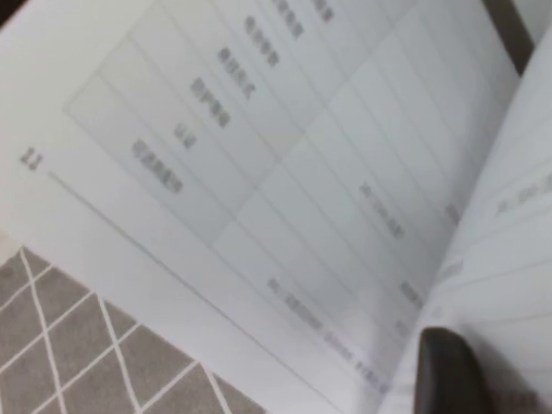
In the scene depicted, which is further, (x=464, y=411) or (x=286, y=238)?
(x=286, y=238)

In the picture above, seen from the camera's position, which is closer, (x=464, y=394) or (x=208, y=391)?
(x=464, y=394)

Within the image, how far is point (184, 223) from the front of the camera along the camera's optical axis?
128 millimetres

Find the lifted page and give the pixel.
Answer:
(550, 142)

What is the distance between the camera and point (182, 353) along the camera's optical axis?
32.3 cm

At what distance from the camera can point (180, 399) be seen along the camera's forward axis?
1.012 ft

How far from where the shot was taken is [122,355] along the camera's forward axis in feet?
1.139

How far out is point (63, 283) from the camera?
1.359 ft

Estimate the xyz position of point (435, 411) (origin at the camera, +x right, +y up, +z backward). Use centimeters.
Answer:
(2.1, -2.7, -8.6)

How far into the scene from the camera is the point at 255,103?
0.133 metres

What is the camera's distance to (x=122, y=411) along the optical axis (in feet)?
1.072

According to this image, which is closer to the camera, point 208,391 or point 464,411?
point 464,411

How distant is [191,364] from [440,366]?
23.3 centimetres

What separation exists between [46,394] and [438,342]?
31.2 centimetres

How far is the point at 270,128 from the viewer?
0.447 ft

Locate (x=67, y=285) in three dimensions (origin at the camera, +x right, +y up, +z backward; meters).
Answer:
(-0.128, -0.048, -0.410)

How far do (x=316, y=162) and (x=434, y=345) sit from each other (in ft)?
0.172
